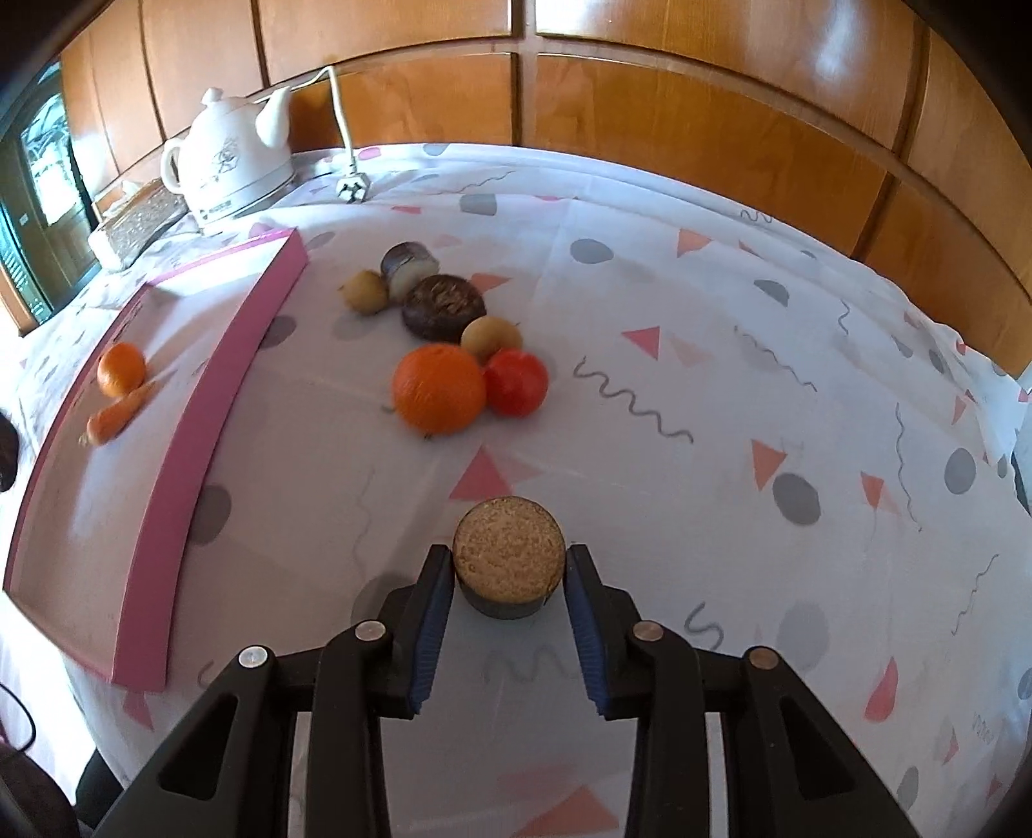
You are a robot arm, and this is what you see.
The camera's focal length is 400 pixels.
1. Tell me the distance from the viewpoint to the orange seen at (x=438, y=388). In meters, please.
0.150 m.
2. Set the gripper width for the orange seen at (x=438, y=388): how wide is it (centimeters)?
3.7 cm.
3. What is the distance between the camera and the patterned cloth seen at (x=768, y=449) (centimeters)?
16.9 cm.
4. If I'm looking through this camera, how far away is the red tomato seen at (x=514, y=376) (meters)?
0.165 m.
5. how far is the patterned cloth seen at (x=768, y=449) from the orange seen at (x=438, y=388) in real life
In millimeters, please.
161 mm.
